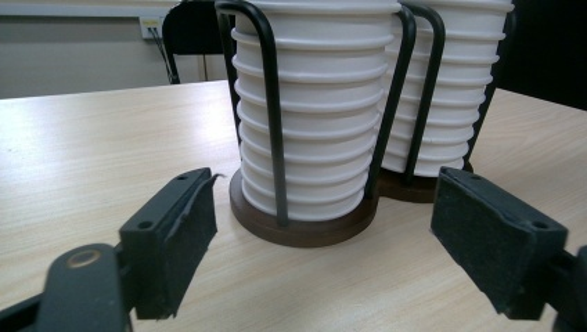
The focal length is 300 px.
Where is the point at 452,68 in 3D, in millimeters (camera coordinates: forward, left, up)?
(187, -99, 61)

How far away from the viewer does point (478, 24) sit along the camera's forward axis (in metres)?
0.18

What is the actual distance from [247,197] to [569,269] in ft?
0.53

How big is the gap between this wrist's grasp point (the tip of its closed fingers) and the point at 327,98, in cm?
5.2

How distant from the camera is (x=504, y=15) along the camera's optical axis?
0.604ft

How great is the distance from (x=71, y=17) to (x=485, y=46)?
1.53 meters

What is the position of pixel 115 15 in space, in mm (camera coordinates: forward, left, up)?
(1235, 739, 624)

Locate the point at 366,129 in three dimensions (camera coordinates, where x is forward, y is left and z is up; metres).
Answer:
(0.166, -0.040, 0.020)

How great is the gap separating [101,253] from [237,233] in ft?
0.43

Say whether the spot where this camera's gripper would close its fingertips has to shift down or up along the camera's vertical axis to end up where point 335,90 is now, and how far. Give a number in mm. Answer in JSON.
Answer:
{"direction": "up", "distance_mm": 44}

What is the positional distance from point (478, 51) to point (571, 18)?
0.76 meters

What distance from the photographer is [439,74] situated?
18.9 centimetres

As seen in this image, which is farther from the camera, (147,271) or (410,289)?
(410,289)

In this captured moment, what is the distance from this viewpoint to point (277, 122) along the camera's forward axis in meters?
0.15

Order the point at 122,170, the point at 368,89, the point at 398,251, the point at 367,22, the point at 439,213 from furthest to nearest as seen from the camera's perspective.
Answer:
the point at 122,170, the point at 398,251, the point at 368,89, the point at 367,22, the point at 439,213

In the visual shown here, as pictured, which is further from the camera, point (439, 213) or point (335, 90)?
point (335, 90)

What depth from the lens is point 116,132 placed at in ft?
1.03

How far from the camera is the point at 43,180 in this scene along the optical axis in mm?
234

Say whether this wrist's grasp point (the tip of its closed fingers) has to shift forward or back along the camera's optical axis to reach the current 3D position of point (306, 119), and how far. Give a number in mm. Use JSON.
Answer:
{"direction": "forward", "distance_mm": 38}

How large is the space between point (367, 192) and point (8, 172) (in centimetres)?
28.4

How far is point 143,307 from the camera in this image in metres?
0.07

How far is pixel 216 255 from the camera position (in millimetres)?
175

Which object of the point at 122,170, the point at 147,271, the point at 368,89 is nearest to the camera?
the point at 147,271

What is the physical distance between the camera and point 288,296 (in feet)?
0.50

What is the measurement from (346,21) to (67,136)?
1.009ft

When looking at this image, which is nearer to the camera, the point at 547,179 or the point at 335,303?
the point at 335,303

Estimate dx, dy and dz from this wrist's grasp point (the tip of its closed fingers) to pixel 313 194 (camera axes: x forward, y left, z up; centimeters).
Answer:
(6.2, -0.2, -0.9)
